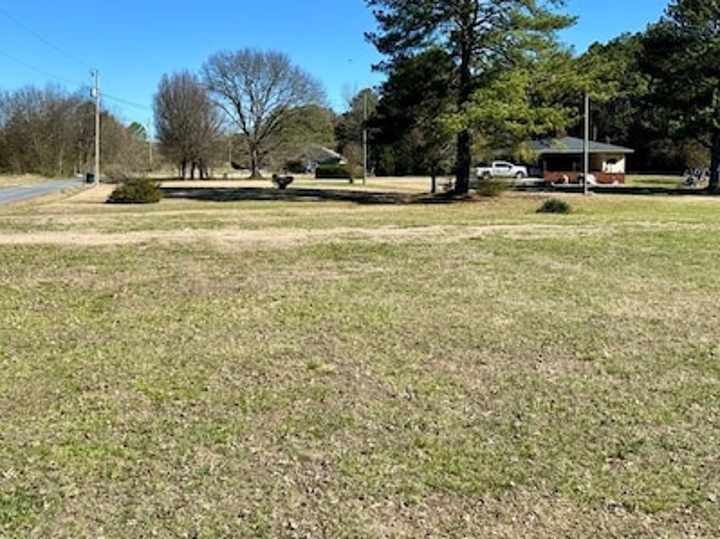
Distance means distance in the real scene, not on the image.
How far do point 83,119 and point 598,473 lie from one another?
67.0 metres

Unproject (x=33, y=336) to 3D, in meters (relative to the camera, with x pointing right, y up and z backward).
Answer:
(-3.06, -0.62, -6.49)

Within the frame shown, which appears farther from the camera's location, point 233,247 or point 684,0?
point 684,0

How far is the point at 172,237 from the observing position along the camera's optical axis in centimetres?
1494

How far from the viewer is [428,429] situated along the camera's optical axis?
4.39 meters

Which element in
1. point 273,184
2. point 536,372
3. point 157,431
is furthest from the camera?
point 273,184

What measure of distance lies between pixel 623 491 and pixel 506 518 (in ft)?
2.27

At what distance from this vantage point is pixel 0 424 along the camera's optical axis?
4329 millimetres

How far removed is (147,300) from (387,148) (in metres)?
22.4

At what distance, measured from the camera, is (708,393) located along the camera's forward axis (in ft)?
16.8

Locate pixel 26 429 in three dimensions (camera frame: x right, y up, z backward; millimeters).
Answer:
(-2036, -975, -4259)

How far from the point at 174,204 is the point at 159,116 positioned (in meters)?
33.4

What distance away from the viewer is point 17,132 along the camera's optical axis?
61412 mm

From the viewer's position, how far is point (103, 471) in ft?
12.2

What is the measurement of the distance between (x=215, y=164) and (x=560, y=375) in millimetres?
57243

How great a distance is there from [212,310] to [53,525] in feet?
14.9

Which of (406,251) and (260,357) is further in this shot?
(406,251)

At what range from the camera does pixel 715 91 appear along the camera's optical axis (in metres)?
39.1

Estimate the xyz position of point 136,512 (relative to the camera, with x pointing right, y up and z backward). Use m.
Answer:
(-1.04, -1.12, -3.28)

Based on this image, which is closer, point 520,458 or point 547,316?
point 520,458

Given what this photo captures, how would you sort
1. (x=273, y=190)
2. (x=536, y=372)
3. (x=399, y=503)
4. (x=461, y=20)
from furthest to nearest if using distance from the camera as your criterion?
1. (x=273, y=190)
2. (x=461, y=20)
3. (x=536, y=372)
4. (x=399, y=503)

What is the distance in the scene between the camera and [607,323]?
23.8ft

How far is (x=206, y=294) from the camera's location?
28.0 ft
